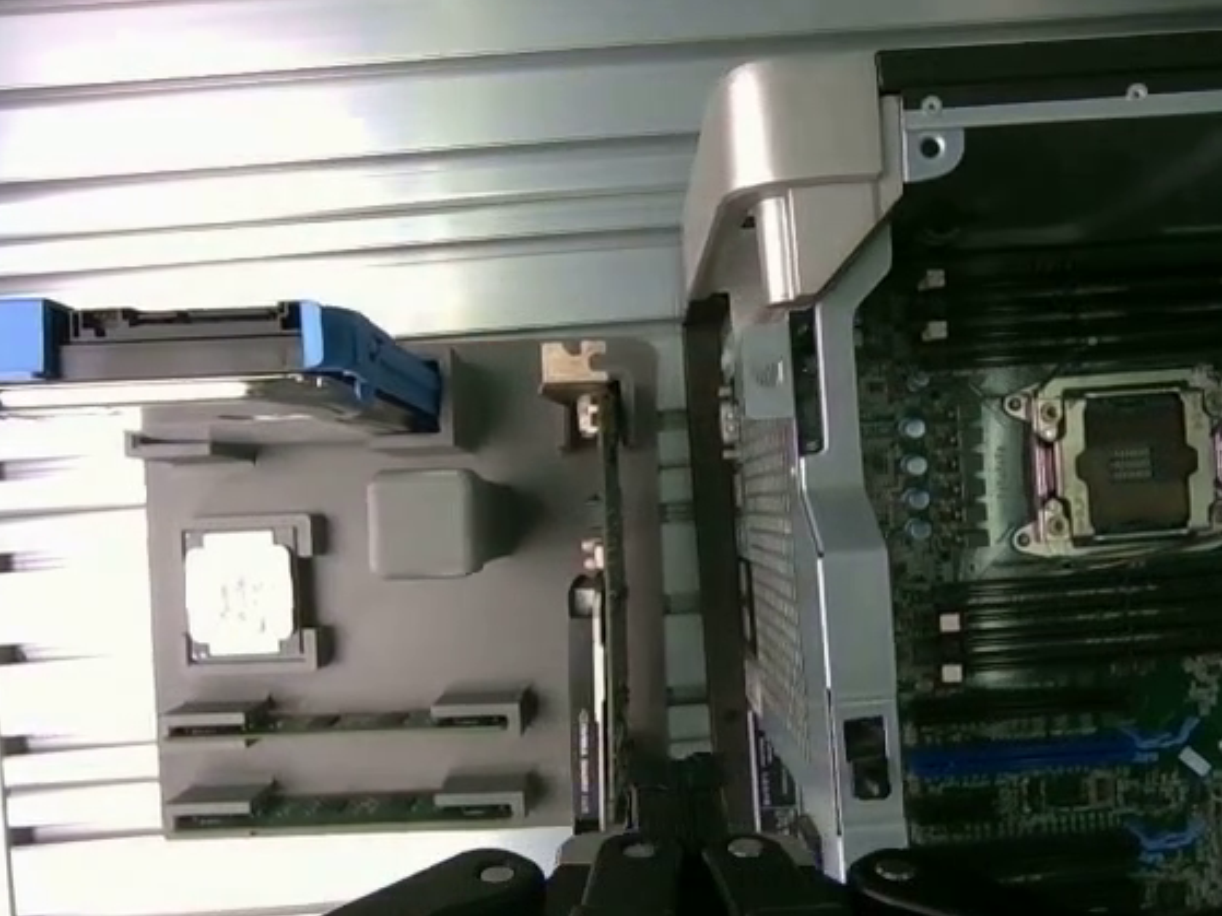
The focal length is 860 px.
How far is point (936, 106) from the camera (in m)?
0.203
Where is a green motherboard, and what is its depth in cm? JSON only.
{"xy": [1100, 431], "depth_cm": 35.2}
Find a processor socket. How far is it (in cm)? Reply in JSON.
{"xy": [1133, 475], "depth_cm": 35.2}
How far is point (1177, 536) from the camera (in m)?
0.353
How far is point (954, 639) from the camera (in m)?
0.341
